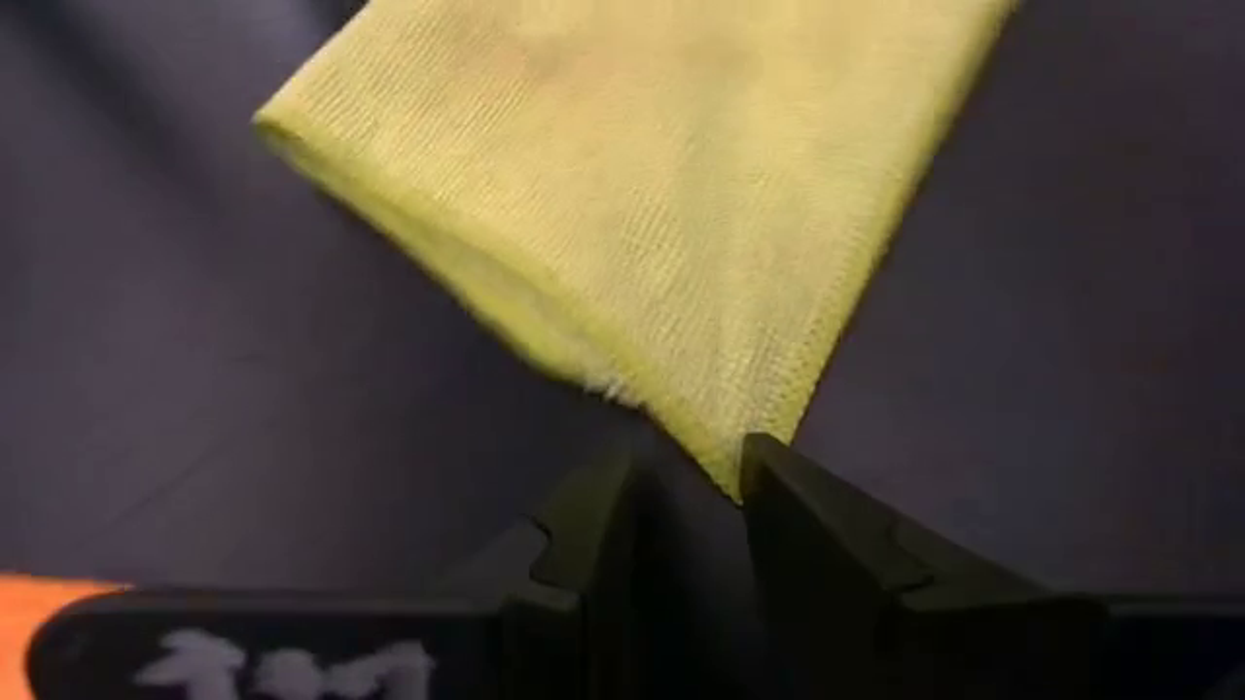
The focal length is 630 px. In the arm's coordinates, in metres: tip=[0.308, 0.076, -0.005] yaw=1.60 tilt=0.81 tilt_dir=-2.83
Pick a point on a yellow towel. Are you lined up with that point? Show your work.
Yellow towel: pixel (637, 162)
Where the gripper would land if lowered straight down: (691, 466)
Gap right in the image ~ -0.008 m
Gap up in the image ~ 0.065 m
Image right, in the arm's axes = (cos(yaw), sin(yaw)) = (cos(1.60), sin(1.60)) = (-0.029, 1.000)
Image up, in the arm's axes = (-sin(yaw), cos(yaw)) = (-1.000, -0.029)
Move = gap right * image right + gap up * image up = -0.008 * (-0.029, 1.000) + 0.065 * (-1.000, -0.029) = (-0.065, -0.010) m
Goal = tip + move = (0.308, 0.076) + (-0.065, -0.010) = (0.243, 0.066) m
Length of the move = sqrt((-0.065)**2 + (-0.010)**2) = 0.066 m
Lined up (within 0.02 m)? 0.066 >= 0.02, so no
